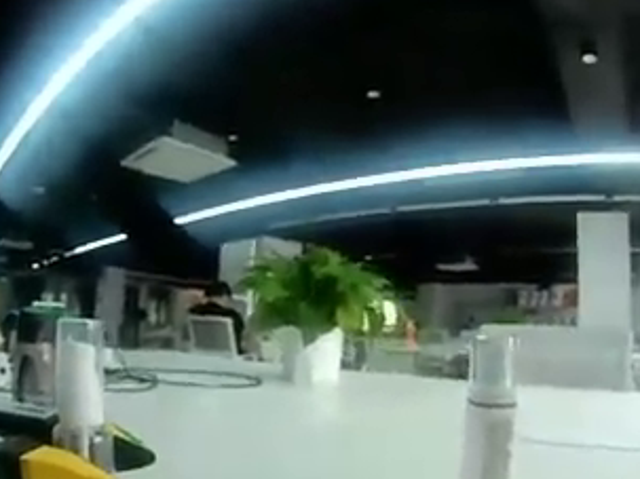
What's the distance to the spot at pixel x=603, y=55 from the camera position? Close to 240.1cm.
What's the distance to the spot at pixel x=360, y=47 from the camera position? Close to 284.4cm.
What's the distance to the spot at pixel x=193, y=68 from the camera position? Close to 312.6cm.
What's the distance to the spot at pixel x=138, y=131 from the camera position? Close to 391.4cm.
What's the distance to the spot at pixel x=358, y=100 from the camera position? Close to 340.7cm.
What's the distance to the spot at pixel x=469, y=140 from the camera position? Close to 369.0cm.
